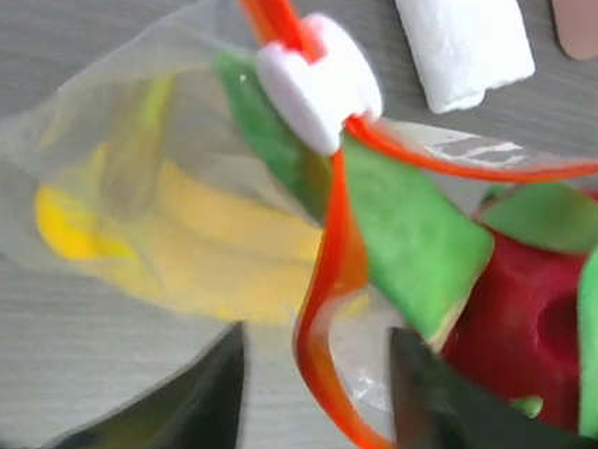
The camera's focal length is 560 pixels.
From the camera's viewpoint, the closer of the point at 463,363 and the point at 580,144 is the point at 463,363.
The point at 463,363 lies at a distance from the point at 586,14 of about 42.0 centimeters.
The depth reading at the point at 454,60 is 38.0 centimeters.
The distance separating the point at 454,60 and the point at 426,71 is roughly 2.4 centimeters.
